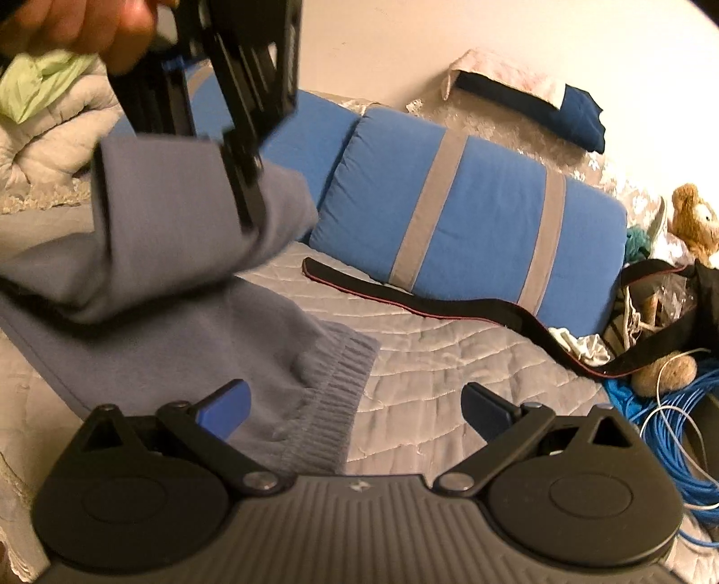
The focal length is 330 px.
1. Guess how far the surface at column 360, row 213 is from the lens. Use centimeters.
The depth is 56.9cm.
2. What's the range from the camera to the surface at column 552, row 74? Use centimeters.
Depth: 65.3cm.
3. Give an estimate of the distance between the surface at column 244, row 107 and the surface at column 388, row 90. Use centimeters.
Around 88.9cm.
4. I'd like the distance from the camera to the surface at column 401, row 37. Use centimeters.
Around 75.8cm.
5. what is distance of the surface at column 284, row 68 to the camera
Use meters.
Around 0.121m.
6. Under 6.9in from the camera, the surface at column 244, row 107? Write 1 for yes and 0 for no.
1
